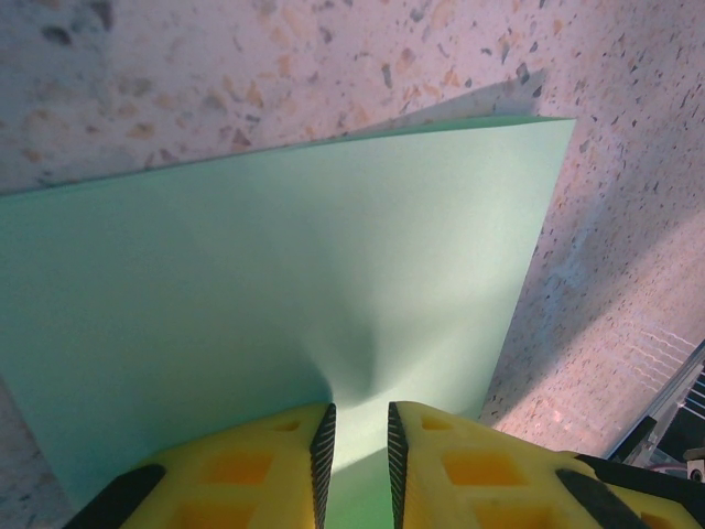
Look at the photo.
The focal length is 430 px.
How far is the spot at pixel (142,256) from where the picture was taken in meters? Use a full sentence.
Answer:
By my estimate, the spot at pixel (142,256) is 0.053 m from the camera.
The spot at pixel (477,27) nearer to the lens than the spot at pixel (366,465)?
Answer:
Yes
From this vantage point, how far off is the spot at pixel (704,170) in meters? Use a full sentence.
Answer:
The camera sees the spot at pixel (704,170) at a depth of 0.191 m.
Measured from the camera, is the spot at pixel (220,354) farther than the spot at pixel (94,60)?
Answer:
Yes
what is distance of the spot at pixel (414,440) to the camera
Measure in meters. Tell me briefly.
Answer:
The spot at pixel (414,440) sits 0.070 m from the camera.
How far is the spot at pixel (94,60) to the spot at pixel (366,465) in meters? Use a full sentence.
Answer:
Taking depth into account, the spot at pixel (94,60) and the spot at pixel (366,465) are 0.106 m apart.
I need the actual distance from the spot at pixel (477,27) to the spot at pixel (414,440), not the on-screen one. Measure in meters. Use a full sentence.
Answer:
The actual distance between the spot at pixel (477,27) and the spot at pixel (414,440) is close to 0.070 m.
